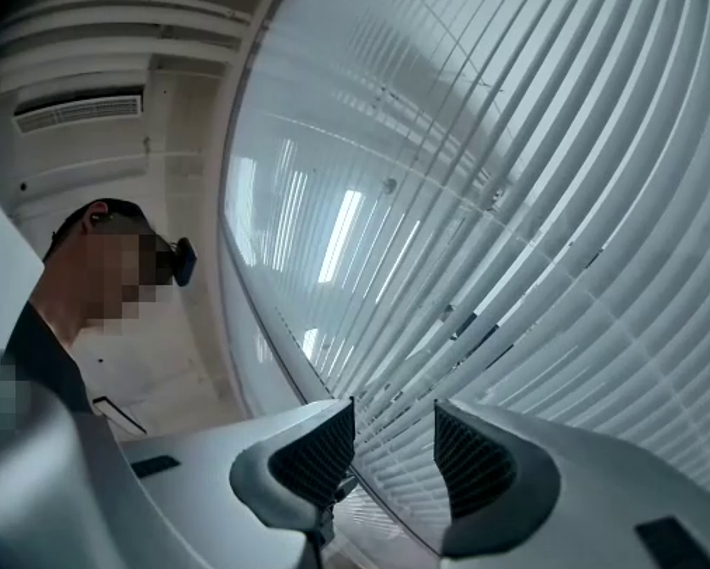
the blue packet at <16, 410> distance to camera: Not in the image.
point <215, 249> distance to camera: 121 cm.
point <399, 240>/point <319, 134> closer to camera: Point <399, 240>.
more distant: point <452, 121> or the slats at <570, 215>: Point <452, 121>.
